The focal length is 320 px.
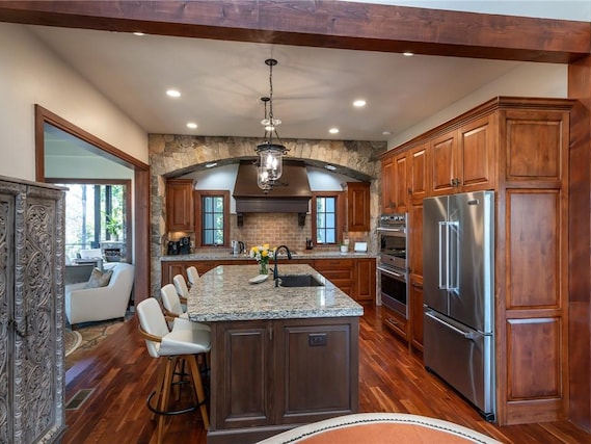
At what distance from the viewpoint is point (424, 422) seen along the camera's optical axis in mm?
1053

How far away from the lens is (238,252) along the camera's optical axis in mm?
6172

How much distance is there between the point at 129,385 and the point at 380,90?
3.88 metres

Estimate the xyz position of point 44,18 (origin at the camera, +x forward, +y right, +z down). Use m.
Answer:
(1.79, -1.44, -1.16)

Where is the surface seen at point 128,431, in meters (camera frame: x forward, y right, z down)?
(2.24, -1.19, 1.48)

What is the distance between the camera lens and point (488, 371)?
241cm

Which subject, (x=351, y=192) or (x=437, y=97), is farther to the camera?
(x=351, y=192)

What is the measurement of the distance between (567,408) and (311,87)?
3534 millimetres

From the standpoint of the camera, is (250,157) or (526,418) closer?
(526,418)

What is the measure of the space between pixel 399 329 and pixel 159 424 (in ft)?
9.52

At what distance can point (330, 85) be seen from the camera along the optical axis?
335cm

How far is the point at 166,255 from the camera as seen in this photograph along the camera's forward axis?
5.62 meters

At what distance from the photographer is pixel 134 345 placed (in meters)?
3.81

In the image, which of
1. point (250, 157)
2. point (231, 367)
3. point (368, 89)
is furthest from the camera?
point (250, 157)

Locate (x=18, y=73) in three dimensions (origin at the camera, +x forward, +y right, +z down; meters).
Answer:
(2.17, -1.92, -1.03)

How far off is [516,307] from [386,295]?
79.1 inches

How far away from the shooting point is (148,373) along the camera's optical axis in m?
3.12

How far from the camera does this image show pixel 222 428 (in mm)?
2097

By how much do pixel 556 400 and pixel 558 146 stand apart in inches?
75.4

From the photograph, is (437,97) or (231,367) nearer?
(231,367)

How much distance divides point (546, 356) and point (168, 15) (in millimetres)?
3476

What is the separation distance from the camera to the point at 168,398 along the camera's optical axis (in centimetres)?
245

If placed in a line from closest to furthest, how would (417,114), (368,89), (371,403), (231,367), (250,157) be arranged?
(231,367) → (371,403) → (368,89) → (417,114) → (250,157)
